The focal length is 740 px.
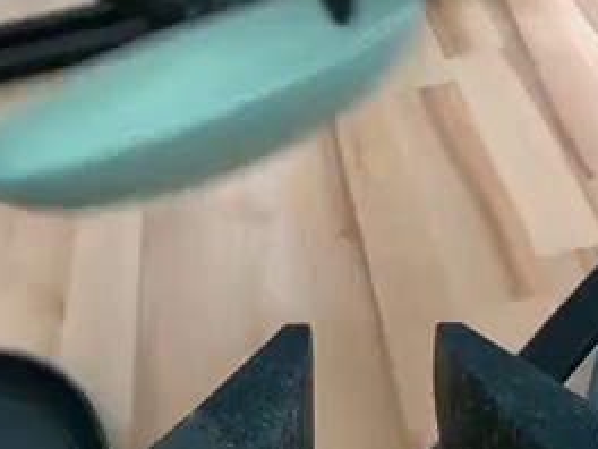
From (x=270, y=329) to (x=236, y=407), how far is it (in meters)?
0.33

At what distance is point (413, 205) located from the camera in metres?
0.45

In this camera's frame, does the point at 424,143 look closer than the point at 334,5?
No

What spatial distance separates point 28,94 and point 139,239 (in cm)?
23.8

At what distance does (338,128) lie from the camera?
50.7 cm

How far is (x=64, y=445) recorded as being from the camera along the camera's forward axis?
0.37 metres

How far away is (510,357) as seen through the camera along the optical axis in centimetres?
9.2

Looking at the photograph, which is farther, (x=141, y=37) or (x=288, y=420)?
(x=141, y=37)

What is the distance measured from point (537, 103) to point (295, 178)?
0.560 feet

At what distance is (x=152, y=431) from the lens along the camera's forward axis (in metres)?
0.37

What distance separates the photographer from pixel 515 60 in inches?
20.85

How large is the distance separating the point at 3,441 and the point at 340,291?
19.3 centimetres

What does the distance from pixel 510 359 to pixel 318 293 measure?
322 mm

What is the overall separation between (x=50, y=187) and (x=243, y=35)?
0.14m

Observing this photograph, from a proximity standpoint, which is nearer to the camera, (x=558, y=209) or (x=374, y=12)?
(x=374, y=12)

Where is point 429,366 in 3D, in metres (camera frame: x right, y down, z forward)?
(0.065, 0.071, 0.368)

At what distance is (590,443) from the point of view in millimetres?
69

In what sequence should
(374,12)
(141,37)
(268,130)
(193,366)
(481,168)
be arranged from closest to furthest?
1. (268,130)
2. (374,12)
3. (193,366)
4. (481,168)
5. (141,37)

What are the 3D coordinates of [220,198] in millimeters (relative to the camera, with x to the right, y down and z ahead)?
(-50, -17, 482)

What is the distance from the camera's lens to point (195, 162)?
23.4 centimetres

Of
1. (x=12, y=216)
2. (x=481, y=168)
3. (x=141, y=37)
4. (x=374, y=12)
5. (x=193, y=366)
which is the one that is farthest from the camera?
(x=141, y=37)

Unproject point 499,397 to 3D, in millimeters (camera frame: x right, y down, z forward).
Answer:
(22, 19, 81)

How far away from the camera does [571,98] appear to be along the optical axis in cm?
49.0
